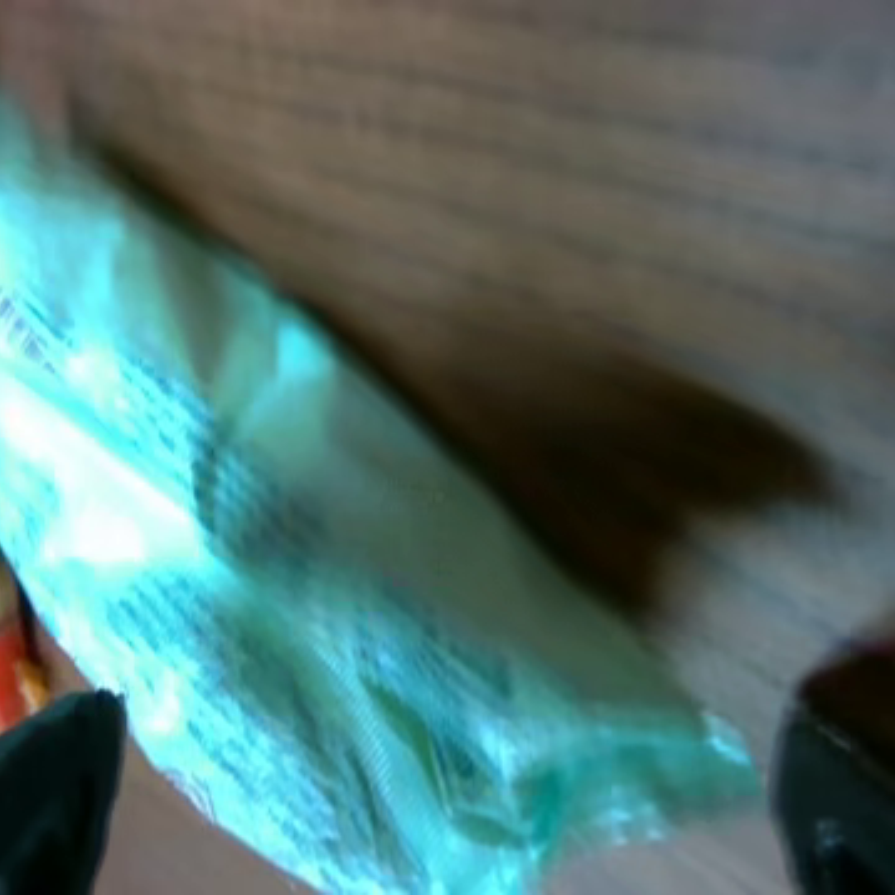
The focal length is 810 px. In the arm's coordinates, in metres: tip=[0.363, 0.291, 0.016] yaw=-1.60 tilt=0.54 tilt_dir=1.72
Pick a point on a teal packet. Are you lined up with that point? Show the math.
Teal packet: at (406, 712)
Spot straight below the gripper: (443, 740)
Gap right in the image ~ -0.003 m
Gap up in the image ~ 0.006 m
Image right, in the arm's axes = (cos(yaw), sin(yaw)) = (cos(-1.60), sin(-1.60)) = (-0.029, -1.000)
Image up, in the arm's axes = (-sin(yaw), cos(yaw)) = (1.000, -0.029)
Move = gap right * image right + gap up * image up = -0.003 * (-0.029, -1.000) + 0.006 * (1.000, -0.029) = (0.006, 0.003) m
Goal = tip + move = (0.363, 0.291) + (0.006, 0.003) = (0.369, 0.294) m
Length of the move = sqrt(0.006**2 + 0.003**2) = 0.007 m
Lined up (within 0.02 m)? 0.007 < 0.02, so yes
